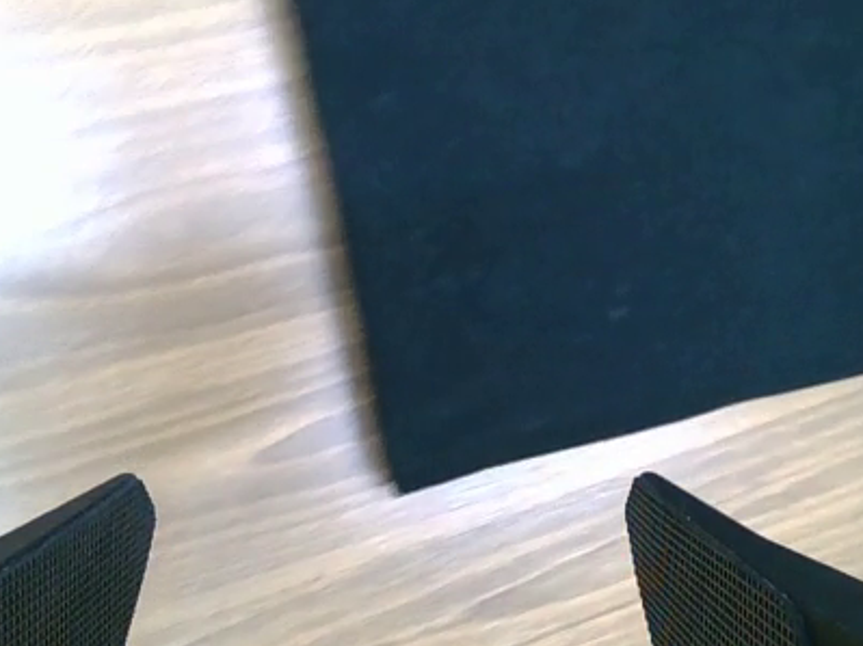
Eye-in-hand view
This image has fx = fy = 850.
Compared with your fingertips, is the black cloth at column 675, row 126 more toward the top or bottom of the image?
top
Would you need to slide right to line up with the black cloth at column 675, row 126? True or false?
true
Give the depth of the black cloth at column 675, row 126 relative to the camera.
~0.277 m
